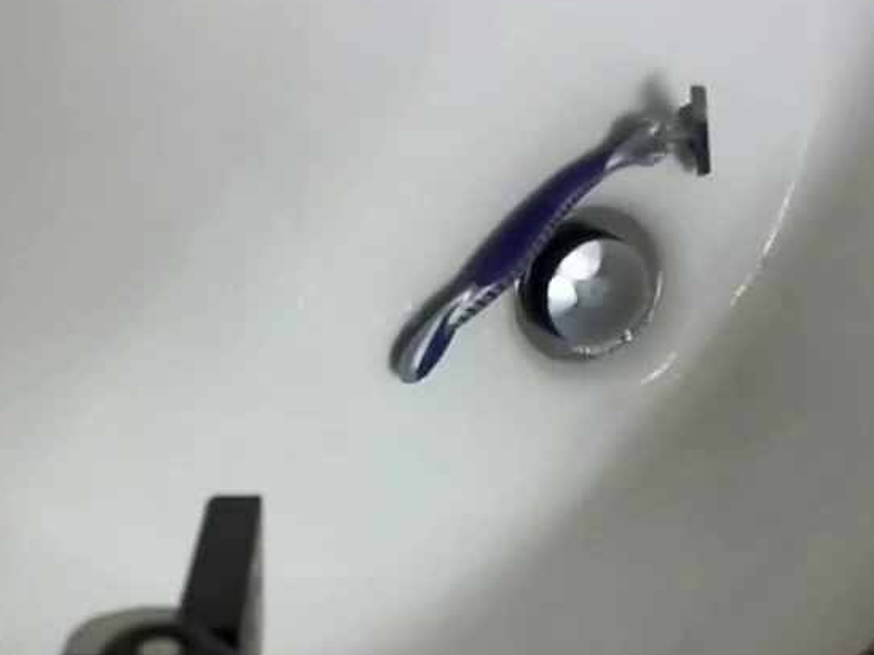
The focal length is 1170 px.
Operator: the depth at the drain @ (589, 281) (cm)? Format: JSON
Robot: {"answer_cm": 38.0}
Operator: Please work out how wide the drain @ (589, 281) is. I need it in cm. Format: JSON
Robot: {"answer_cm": 5.2}
